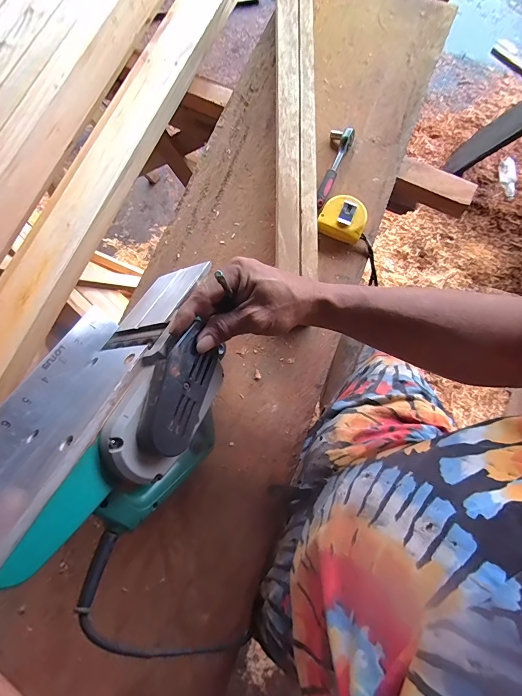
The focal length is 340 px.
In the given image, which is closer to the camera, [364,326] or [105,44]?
[364,326]

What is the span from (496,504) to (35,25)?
0.925m

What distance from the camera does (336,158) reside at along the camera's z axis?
55.0 centimetres

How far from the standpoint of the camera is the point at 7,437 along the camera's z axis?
31.4 cm

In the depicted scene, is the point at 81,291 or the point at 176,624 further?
the point at 81,291

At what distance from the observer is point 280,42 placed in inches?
22.27

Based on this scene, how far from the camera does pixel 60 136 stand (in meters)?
0.571

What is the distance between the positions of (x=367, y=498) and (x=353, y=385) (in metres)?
0.267

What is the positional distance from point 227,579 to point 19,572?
26.7 cm

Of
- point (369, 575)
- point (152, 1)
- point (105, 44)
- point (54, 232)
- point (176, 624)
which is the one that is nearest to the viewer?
point (369, 575)

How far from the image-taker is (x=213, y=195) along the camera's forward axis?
0.545 metres

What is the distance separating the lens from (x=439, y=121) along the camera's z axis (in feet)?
5.300

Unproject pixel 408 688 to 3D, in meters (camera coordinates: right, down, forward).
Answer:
(0.090, 0.207, 0.208)

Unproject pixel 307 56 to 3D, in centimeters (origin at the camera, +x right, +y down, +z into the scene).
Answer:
(7.5, -47.0, 55.2)

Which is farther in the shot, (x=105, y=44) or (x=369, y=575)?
(x=105, y=44)

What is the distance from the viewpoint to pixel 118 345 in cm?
37.8

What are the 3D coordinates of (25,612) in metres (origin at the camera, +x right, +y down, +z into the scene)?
(-0.279, 0.314, 0.406)

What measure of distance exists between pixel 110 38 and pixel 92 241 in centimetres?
37.4

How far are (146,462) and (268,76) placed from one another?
2.162 feet

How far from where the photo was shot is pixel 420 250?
1.388 metres

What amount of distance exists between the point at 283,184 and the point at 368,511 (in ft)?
1.420

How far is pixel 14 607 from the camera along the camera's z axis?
406 millimetres

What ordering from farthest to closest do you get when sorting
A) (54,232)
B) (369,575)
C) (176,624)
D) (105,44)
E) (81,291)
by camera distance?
(81,291) > (105,44) > (54,232) > (176,624) > (369,575)
